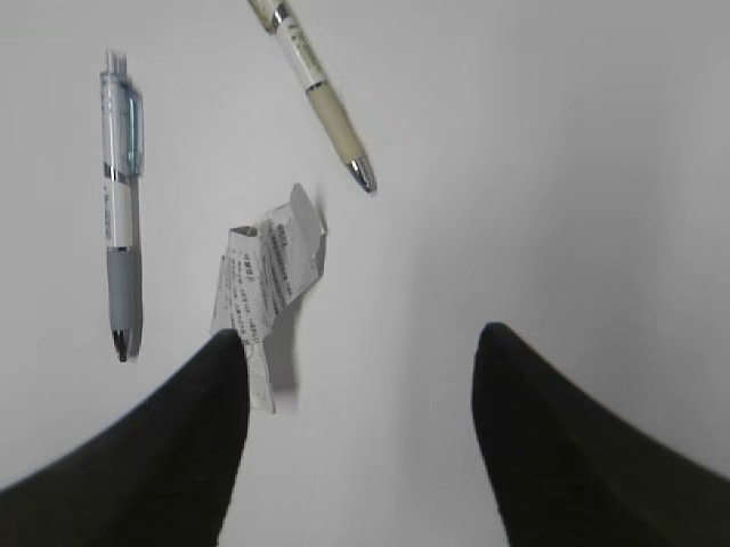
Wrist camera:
The hand-frame displacement from the fingertips to the beige pen is 0.03 m left, 0.06 m up and 0.18 m forward.
Measured along the approach axis, the fingertips are short of the paper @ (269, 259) by 0.11 m.
Laterally, the paper lies away from the gripper tips by 0.04 m left.
